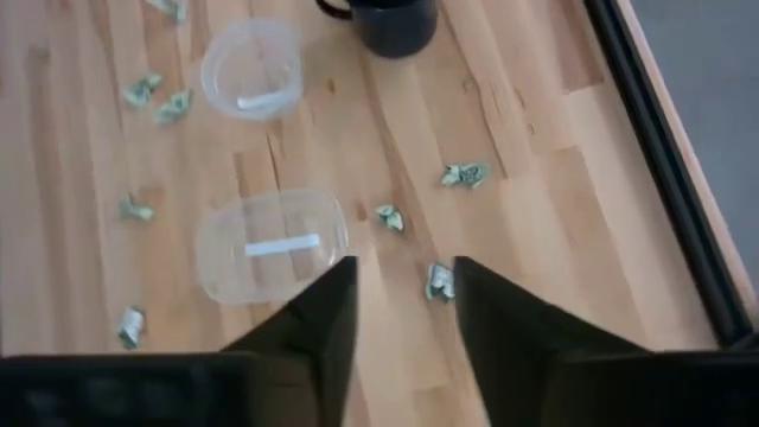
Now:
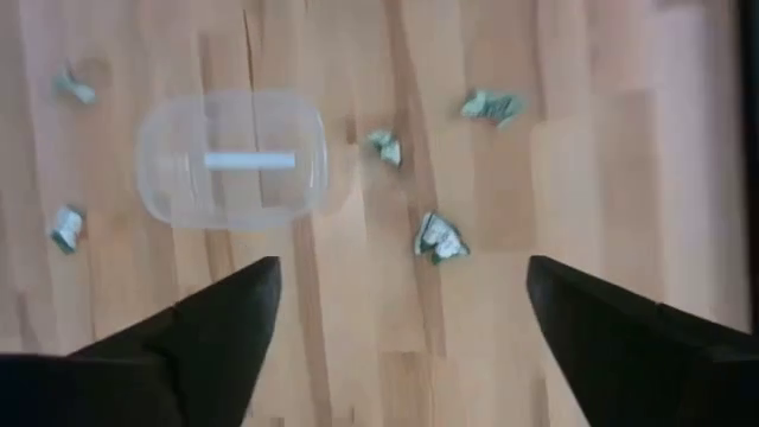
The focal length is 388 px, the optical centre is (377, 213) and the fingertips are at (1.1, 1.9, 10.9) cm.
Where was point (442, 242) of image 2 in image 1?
[448, 284]
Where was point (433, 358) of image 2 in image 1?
[458, 388]
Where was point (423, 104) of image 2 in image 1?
[413, 181]
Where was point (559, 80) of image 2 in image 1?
[510, 148]
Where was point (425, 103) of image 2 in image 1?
[413, 180]
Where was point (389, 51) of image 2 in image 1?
[381, 147]
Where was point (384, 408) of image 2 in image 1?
out of view
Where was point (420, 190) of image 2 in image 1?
[422, 247]
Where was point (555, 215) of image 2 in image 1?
[532, 250]
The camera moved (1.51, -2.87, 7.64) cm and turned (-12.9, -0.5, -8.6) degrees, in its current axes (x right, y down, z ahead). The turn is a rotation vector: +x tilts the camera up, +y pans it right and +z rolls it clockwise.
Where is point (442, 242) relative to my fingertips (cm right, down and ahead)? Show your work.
In image 1: (448, 284)
Lens distortion: small
Corrected for the turn = (448, 284) rotated by (12.9, 0.5, 8.6) degrees = (445, 206)
Parallax in y = 206 − 242 = -36 px
Pixels from centre = 206 − 213 = -7 px
Depth = (focal length × move down − pixels from centre × move ahead) / parallax = (388 × (-2.87) − (-7) × 7.64) / (-36) = (-1113.56 − (-53.48)) / (-36) = -1060.08 / (-36) = 29.4 cm
Right of the camera = (x − centre x) × depth / focal length = (442 − 377) × 29.4 / 388 = 4.9 cm
Down from the camera = (y − centre y) × depth / focal length = (242 − 213) × 29.4 / 388 = 2.2 cm
From the fingertips = (right, down, depth) − fingertips = (4.9, 2.2, 29.4) − (1.1, 1.9, 10.9) = (3.8, 0.3, 18.5) cm
Between the fingers? no
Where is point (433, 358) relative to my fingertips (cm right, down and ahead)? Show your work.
In image 1: (458, 388)
Lens distortion: small
Corrected for the turn = (458, 388) rotated by (12.9, 0.5, 8.6) degrees = (437, 301)
Parallax in y = 301 − 358 = -57 px
Pixels from centre = 301 − 213 = 88 px
Depth = (focal length × move down − pixels from centre × move ahead) / parallax = (388 × (-2.87) − 88 × 7.64) / (-57) = (-1113.56 − 672.32) / (-57) = -1785.88 / (-57) = 31.3 cm
Right of the camera = (x − centre x) × depth / focal length = (433 − 377) × 31.3 / 388 = 4.5 cm
Down from the camera = (y − centre y) × depth / focal length = (358 − 213) × 31.3 / 388 = 11.7 cm
From the fingertips = (right, down, depth) − fingertips = (4.5, 11.7, 31.3) − (1.1, 1.9, 10.9) = (3.4, 9.8, 20.4) cm
Between the fingers? no
